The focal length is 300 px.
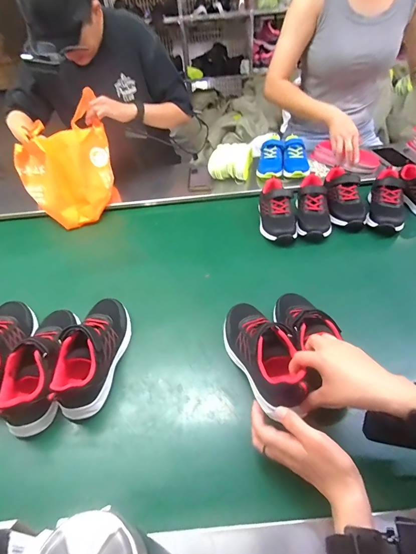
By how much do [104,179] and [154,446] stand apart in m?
0.726

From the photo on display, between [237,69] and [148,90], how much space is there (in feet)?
6.245

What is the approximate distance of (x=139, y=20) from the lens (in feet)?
2.770

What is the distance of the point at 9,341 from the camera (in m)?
0.532

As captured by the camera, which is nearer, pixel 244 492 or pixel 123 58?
pixel 244 492

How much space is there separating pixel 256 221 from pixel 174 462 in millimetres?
585

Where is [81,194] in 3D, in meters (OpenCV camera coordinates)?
(-0.347, -0.227, 0.833)

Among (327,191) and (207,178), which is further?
(207,178)

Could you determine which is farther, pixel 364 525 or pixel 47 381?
pixel 47 381

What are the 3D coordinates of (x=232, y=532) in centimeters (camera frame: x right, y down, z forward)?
(2.8, 29.2, 34.8)

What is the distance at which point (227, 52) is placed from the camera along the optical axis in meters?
2.393

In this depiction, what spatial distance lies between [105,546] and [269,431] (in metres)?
0.245

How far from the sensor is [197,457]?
422mm

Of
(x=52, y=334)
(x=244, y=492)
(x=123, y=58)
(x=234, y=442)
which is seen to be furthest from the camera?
(x=123, y=58)

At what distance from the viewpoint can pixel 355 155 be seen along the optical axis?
90.4 cm

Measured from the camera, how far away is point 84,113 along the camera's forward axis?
34.22 inches

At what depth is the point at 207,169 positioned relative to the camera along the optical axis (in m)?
0.961

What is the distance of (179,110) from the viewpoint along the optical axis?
95.1 cm

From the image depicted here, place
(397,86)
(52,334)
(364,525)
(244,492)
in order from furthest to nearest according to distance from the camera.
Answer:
1. (397,86)
2. (52,334)
3. (244,492)
4. (364,525)

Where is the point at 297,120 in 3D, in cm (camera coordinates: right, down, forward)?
(30.3, -52.8, 102.8)

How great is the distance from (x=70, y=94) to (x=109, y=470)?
101.3cm

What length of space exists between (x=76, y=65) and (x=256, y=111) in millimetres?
1286

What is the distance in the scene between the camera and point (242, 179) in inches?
36.31
